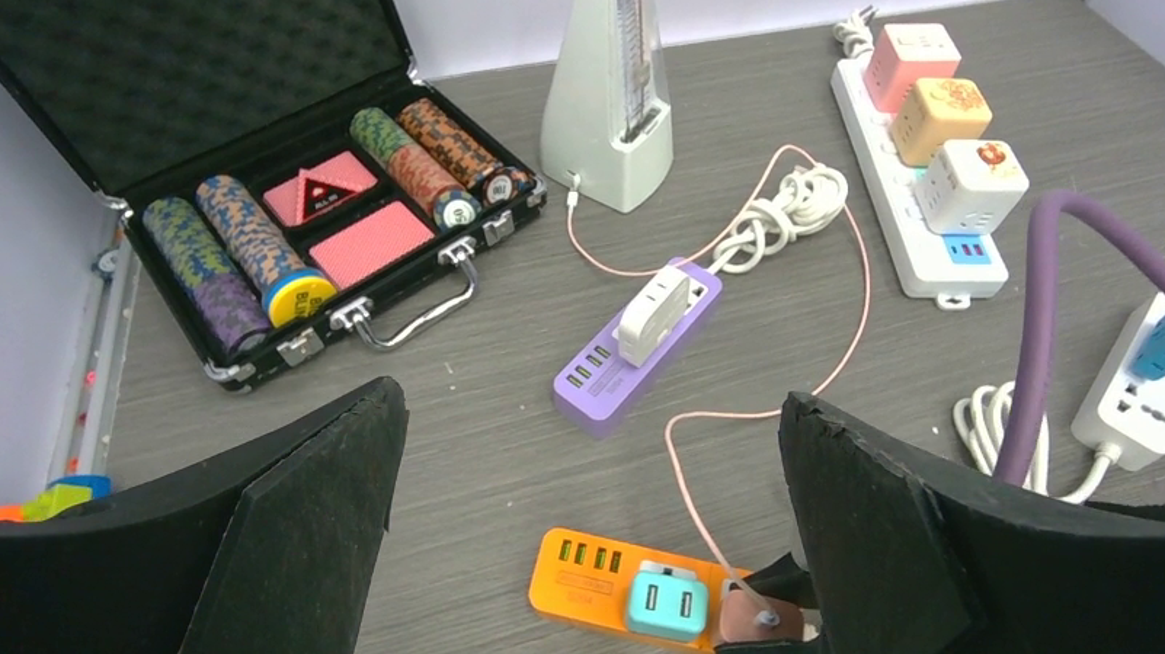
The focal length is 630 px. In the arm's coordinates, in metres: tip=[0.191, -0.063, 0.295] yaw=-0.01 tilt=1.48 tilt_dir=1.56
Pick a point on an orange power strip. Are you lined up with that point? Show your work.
Orange power strip: at (585, 568)
Going straight down, the gripper lands at: (588, 612)
Error right in the picture ≈ -0.002 m
Error up in the picture ≈ 0.025 m
Picture right, in the arm's axes = (cos(yaw), sin(yaw)) = (cos(-0.01), sin(-0.01)) = (1.000, -0.010)
Picture up, in the arm's axes = (-sin(yaw), cos(yaw)) = (0.010, 1.000)
Move = error right · picture right + error up · picture up = -0.002 · (1.000, -0.010) + 0.025 · (0.010, 1.000) = (-0.002, 0.025) m
Target = tip + move = (0.191, -0.063) + (-0.002, 0.025) = (0.189, -0.038) m
Length of the move = √((-0.002)² + 0.025²) = 0.025 m
Lined up (within 0.02 m)? 0.025 ≥ 0.02, so no
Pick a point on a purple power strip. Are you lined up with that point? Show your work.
Purple power strip: at (602, 384)
Going straight down, the gripper lands at: (588, 612)
Error right in the picture ≈ 0.007 m
Error up in the picture ≈ 0.150 m
Picture right, in the arm's axes = (cos(yaw), sin(yaw)) = (cos(-0.01), sin(-0.01)) = (1.000, -0.010)
Picture up, in the arm's axes = (-sin(yaw), cos(yaw)) = (0.010, 1.000)
Move = error right · picture right + error up · picture up = 0.007 · (1.000, -0.010) + 0.150 · (0.010, 1.000) = (0.009, 0.150) m
Target = tip + move = (0.191, -0.063) + (0.009, 0.150) = (0.200, 0.087) m
Length of the move = √(0.009² + 0.150²) = 0.150 m
Lined up (within 0.02 m)? 0.150 ≥ 0.02, so no
